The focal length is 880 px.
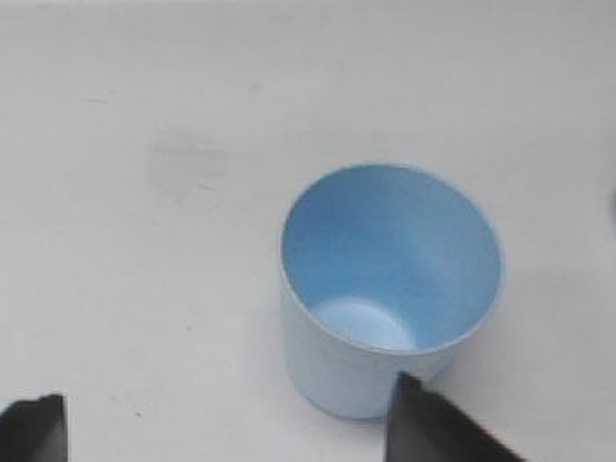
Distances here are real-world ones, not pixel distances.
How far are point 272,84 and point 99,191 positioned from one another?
103mm

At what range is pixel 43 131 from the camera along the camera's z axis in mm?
401

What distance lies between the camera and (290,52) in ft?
1.457

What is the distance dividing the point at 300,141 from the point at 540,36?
14.3 centimetres

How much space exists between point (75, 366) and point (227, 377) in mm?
60

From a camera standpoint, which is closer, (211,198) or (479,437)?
(479,437)

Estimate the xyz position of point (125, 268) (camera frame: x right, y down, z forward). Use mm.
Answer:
(-77, 16, 366)

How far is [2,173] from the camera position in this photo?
386mm

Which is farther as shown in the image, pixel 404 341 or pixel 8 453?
pixel 404 341

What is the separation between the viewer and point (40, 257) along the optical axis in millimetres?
364

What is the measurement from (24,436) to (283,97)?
1.129 feet

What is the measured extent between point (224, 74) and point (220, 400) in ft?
0.561

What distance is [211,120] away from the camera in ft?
1.363

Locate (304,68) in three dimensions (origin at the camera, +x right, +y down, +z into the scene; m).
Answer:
(-0.002, -0.080, 0.439)

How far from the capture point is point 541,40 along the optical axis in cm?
46.6

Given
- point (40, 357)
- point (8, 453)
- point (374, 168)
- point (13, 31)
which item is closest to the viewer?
point (8, 453)

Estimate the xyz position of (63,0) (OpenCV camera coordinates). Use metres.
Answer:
(-0.126, -0.119, 0.448)

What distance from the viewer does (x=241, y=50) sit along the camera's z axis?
17.39 inches

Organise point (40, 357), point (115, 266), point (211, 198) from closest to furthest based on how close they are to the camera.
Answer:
point (40, 357)
point (115, 266)
point (211, 198)

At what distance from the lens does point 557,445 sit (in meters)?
0.346

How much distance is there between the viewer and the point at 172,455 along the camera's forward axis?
32.4cm

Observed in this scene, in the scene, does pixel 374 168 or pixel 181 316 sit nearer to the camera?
pixel 374 168

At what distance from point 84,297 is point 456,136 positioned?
0.189 meters
